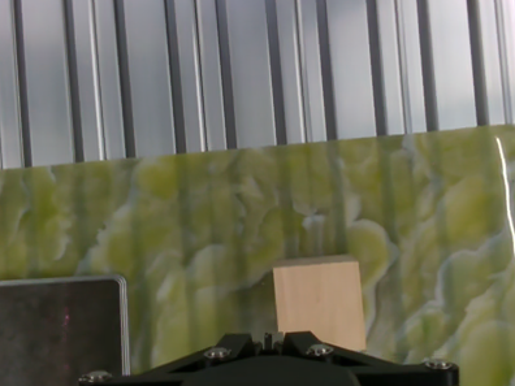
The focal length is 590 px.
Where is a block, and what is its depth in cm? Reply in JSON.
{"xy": [317, 294], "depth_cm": 40.1}
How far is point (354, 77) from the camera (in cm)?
46.6
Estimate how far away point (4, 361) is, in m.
0.440
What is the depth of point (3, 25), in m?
0.463
